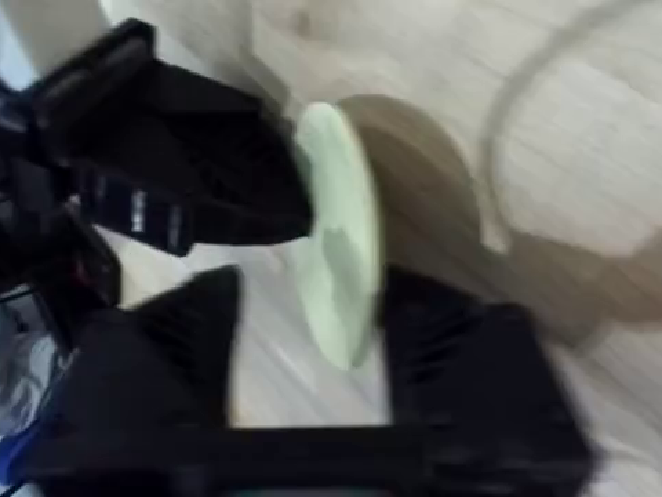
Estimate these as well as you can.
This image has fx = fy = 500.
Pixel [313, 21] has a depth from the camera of 22 cm.
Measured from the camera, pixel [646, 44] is 15 cm away.
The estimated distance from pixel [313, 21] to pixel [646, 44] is 13 cm.
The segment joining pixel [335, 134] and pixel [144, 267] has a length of 30 cm.
